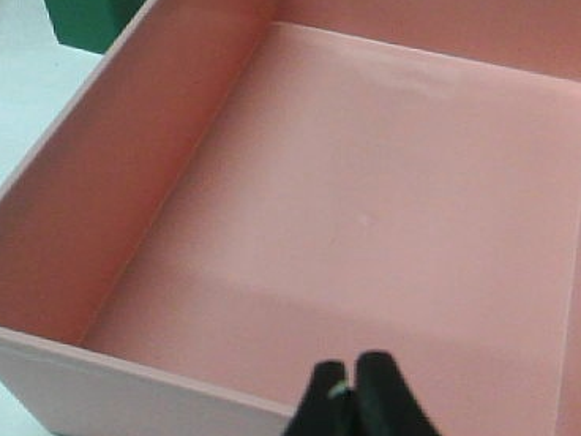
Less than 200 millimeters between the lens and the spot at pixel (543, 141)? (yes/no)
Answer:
No
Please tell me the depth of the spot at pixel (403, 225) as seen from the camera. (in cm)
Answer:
I'd say 41.2 centimeters.
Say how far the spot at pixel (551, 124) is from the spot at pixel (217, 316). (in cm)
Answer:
Straight line: 23.4 centimeters.
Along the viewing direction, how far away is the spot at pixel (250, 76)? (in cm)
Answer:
I'd estimate 48.8 centimeters.
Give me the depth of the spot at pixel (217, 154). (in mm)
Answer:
Looks like 446 millimeters.
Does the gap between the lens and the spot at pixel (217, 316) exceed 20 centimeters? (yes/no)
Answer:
Yes
